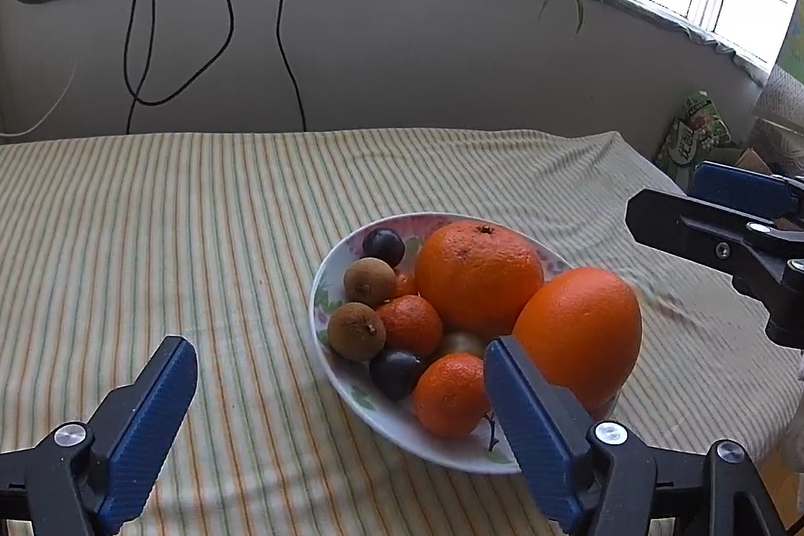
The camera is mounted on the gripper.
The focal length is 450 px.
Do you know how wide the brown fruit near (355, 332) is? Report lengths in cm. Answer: about 2.6 cm
